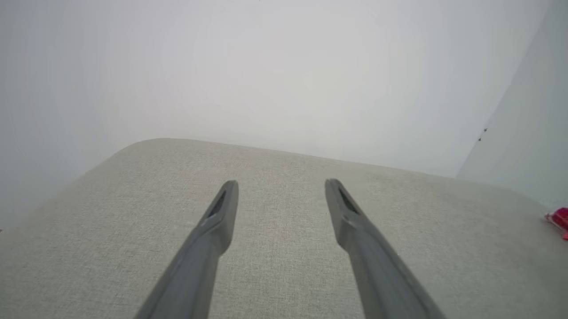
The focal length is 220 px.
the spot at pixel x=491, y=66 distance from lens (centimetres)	64
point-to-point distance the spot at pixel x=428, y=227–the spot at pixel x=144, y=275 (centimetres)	39
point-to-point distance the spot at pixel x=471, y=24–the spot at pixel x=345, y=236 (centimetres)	81
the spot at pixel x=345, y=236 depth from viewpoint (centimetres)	8
